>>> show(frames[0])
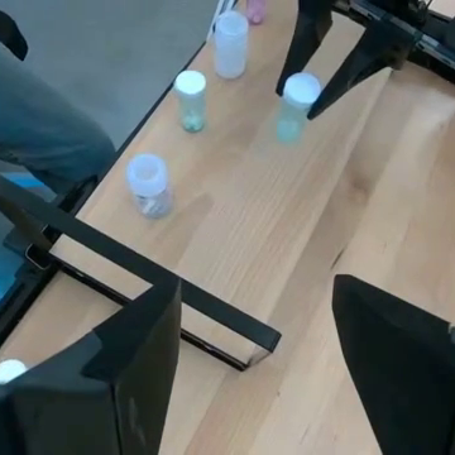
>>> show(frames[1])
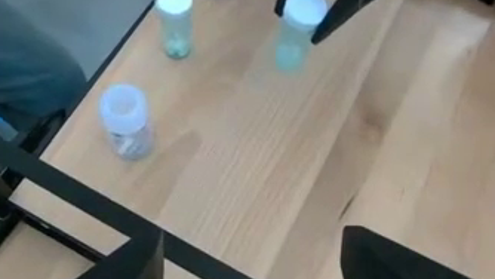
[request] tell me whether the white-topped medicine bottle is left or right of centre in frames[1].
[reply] left
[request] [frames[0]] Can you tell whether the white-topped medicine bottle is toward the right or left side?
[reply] left
